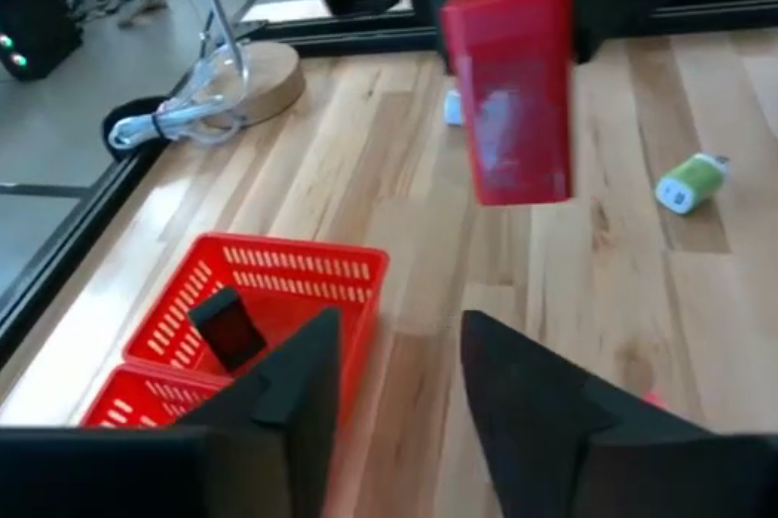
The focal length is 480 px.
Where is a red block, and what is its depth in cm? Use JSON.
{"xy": [507, 21], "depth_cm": 11.0}
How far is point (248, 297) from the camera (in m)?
0.397
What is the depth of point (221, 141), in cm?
56.2
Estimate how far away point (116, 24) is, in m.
3.435
